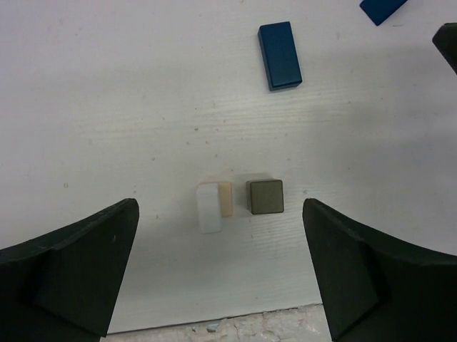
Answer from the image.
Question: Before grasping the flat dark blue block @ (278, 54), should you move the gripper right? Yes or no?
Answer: Yes.

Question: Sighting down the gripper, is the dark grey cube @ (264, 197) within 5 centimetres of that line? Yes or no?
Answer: No.

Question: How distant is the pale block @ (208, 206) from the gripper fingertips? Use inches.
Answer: About 1.6 inches.

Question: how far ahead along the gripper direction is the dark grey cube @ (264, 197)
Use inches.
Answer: About 2.6 inches.

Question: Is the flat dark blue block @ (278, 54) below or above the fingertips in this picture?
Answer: Above.

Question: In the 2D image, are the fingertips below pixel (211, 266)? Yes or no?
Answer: No.

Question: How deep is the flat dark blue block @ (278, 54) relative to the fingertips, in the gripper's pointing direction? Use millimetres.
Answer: About 177 millimetres.

